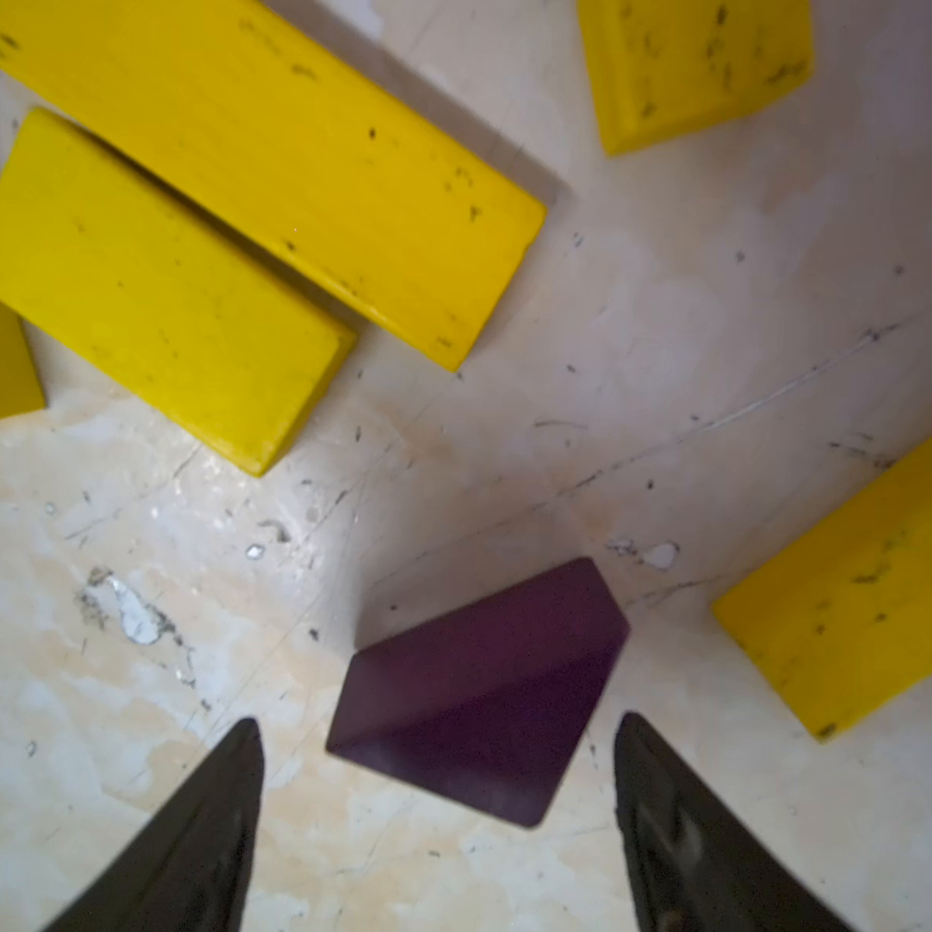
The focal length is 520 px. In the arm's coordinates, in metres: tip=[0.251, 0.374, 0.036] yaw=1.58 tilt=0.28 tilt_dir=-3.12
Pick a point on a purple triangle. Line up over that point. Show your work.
Purple triangle: pixel (471, 697)
Spot straight below the gripper: (429, 759)
Gap right in the picture ~ 0.007 m
Gap up in the picture ~ 0.013 m
Picture right, in the arm's axes = (cos(yaw), sin(yaw)) = (cos(1.58), sin(1.58)) = (-0.009, 1.000)
Picture up, in the arm's axes = (-sin(yaw), cos(yaw)) = (-1.000, -0.009)
Move = gap right * picture right + gap up * picture up = 0.007 * (-0.009, 1.000) + 0.013 * (-1.000, -0.009) = (-0.013, 0.007) m
Target = tip + move = (0.251, 0.374) + (-0.013, 0.007) = (0.238, 0.381) m
Length of the move = sqrt((-0.013)**2 + 0.007**2) = 0.015 m
Lined up before the move (within 0.02 m)? 0.015 < 0.02, so yes
